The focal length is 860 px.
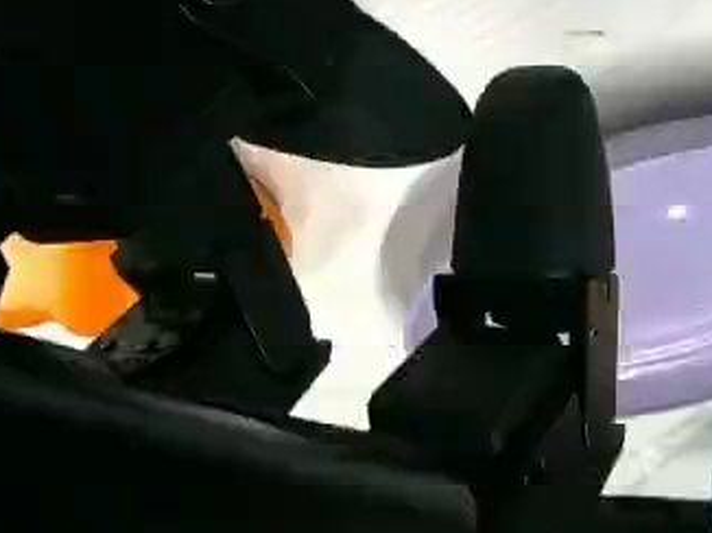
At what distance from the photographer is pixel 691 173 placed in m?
0.264

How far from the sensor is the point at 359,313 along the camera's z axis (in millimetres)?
335

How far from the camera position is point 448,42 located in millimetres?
220

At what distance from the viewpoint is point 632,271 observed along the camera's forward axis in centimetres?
31.5

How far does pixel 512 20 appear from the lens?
0.702ft

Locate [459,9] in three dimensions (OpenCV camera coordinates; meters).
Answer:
(0.026, -0.063, 0.210)

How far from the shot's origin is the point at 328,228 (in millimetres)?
285

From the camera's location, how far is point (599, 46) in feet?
0.728

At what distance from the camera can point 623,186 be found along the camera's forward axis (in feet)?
0.881

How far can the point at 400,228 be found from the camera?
11.32 inches

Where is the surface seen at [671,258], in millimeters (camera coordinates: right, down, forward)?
(118, -3, 308)
